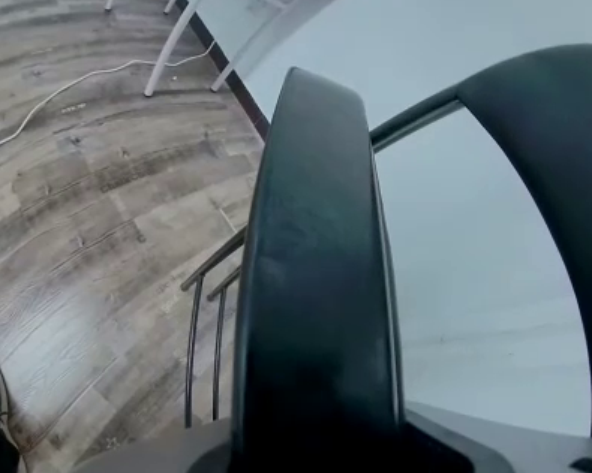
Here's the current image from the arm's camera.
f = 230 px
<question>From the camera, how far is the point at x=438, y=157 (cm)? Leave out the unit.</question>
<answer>83.1</answer>
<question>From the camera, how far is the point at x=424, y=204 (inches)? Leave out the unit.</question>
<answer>36.6</answer>
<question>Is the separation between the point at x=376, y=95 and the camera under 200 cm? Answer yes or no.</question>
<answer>yes</answer>
